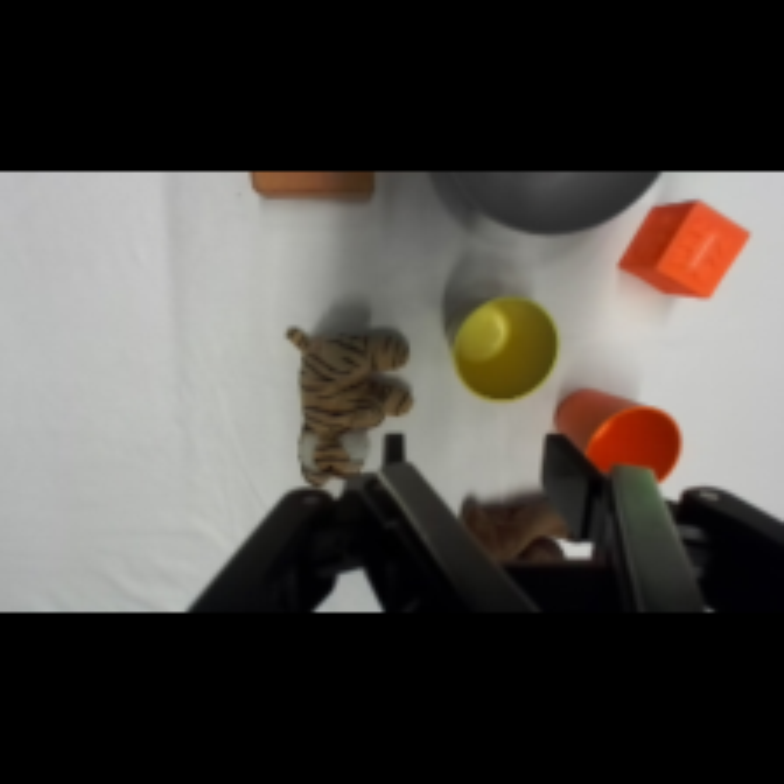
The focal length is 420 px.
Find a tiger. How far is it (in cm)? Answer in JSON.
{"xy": [341, 386], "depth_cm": 33.8}
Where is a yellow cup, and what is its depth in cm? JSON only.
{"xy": [505, 348], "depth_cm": 39.2}
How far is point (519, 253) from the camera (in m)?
0.38
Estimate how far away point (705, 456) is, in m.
0.45
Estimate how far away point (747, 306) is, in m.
0.41
